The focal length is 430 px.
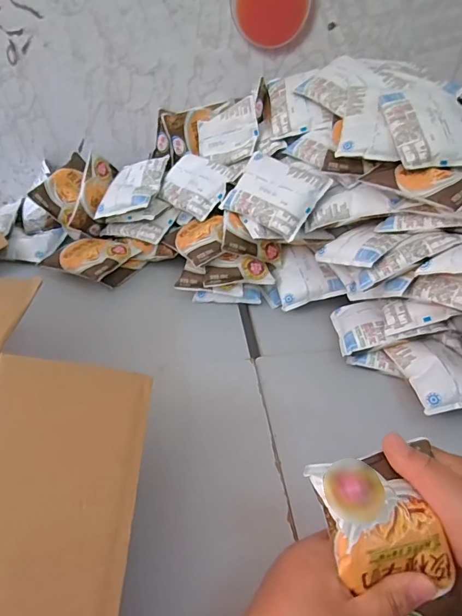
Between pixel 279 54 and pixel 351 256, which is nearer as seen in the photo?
pixel 351 256

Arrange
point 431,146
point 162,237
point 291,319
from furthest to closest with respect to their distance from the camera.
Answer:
point 162,237 > point 291,319 > point 431,146

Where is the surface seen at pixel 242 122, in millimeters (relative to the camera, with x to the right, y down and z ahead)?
(17, -278, 647)

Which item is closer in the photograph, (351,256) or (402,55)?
(351,256)

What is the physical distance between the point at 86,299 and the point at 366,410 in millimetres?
401

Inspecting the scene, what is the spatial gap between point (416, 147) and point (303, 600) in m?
0.458

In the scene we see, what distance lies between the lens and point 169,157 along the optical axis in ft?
2.326

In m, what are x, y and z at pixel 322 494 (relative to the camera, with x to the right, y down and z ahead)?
(0.060, 0.122, 0.283)

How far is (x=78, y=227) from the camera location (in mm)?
672

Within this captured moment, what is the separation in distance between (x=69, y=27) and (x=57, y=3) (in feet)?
0.099

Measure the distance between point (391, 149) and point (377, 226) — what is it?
3.67 inches

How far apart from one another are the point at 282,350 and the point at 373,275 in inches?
5.75

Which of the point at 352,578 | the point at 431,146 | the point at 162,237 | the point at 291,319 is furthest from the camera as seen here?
the point at 162,237

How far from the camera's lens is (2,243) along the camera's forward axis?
0.658 metres

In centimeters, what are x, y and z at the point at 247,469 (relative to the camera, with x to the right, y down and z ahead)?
(1.6, 16.0, 42.8)

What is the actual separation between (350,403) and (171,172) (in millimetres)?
450

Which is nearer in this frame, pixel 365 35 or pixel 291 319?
pixel 291 319

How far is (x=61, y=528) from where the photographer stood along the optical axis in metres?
0.278

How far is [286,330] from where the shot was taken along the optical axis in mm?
585

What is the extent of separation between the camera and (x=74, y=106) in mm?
700

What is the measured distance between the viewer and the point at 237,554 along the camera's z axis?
367 mm

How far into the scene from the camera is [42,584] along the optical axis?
252mm

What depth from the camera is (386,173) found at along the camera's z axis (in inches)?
20.21
